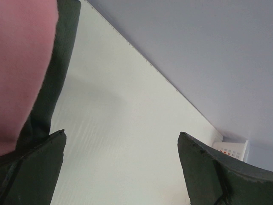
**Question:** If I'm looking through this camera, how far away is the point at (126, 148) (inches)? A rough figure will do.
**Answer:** 10

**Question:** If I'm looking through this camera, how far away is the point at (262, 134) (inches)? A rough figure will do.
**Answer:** 20

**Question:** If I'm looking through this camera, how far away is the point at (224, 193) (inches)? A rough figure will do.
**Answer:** 3

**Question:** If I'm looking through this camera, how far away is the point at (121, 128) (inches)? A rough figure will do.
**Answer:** 9

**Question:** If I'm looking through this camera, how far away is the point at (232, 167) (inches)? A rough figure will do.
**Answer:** 3

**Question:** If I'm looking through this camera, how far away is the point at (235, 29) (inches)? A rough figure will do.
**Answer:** 6

